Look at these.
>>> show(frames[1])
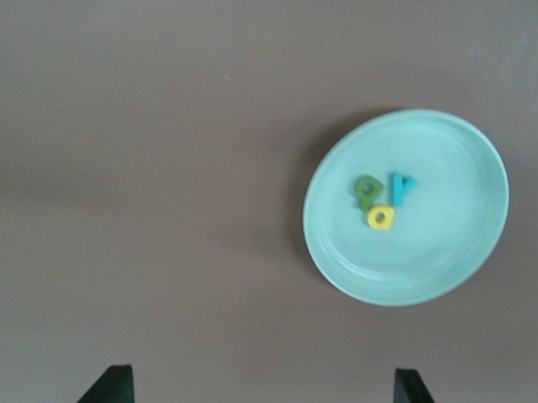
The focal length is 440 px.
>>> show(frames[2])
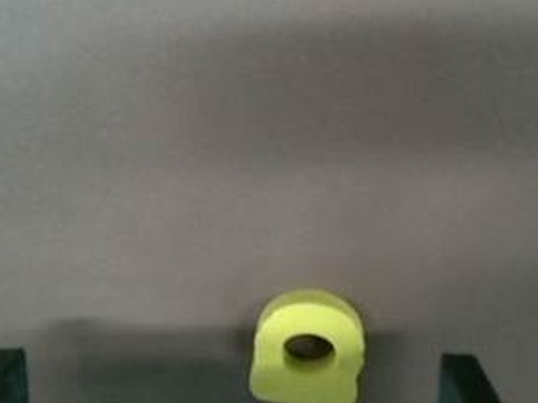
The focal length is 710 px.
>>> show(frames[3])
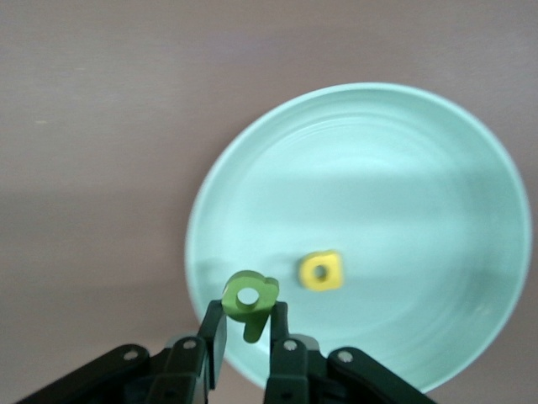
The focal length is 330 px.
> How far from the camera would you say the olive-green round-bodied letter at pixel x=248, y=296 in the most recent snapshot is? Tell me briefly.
Around 158 millimeters.
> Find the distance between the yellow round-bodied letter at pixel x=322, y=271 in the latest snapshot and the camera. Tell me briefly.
About 210 millimeters.
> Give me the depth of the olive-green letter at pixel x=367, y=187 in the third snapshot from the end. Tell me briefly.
Around 424 millimeters.
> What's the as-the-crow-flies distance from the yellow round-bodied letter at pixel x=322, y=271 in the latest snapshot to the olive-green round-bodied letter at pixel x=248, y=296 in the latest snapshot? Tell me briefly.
Straight line: 68 millimeters.
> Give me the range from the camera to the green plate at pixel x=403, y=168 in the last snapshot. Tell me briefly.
Looks like 201 millimeters.
